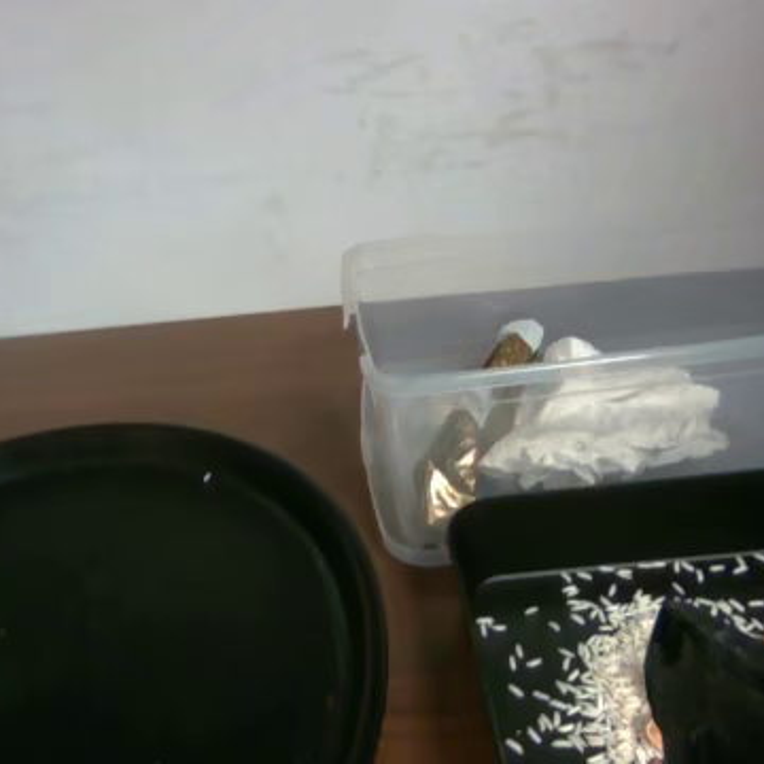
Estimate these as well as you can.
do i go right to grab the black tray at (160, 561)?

No.

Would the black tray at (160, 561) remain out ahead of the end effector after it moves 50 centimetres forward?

No.

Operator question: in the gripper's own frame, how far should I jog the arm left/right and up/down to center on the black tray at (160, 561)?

8.3 centimetres left, then 16.2 centimetres down.

